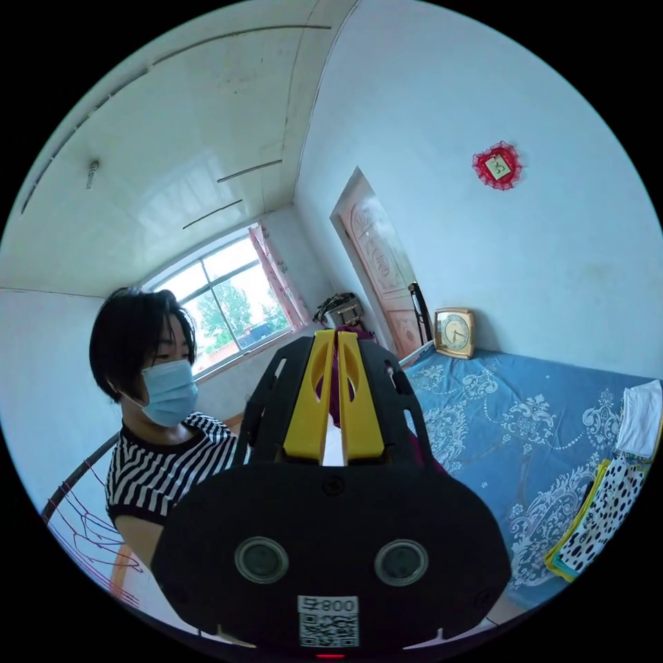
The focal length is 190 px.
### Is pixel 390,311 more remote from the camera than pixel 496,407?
yes

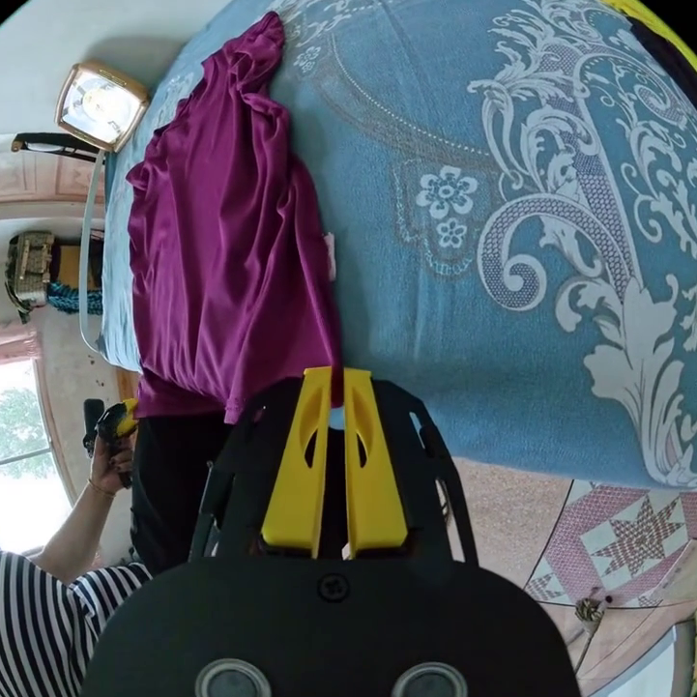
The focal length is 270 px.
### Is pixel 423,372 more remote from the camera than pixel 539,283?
yes

